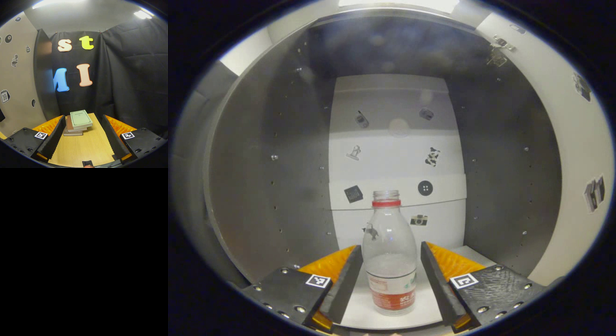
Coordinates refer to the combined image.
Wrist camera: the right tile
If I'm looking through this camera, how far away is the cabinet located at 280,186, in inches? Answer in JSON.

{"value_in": 5.8}

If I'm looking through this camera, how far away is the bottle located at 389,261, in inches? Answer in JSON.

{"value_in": 4.6}

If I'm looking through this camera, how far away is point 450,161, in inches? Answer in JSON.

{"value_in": 14.6}

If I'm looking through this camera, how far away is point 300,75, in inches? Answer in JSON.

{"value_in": 6.7}

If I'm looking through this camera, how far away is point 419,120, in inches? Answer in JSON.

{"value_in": 15.1}

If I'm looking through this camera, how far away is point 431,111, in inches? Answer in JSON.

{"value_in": 15.3}

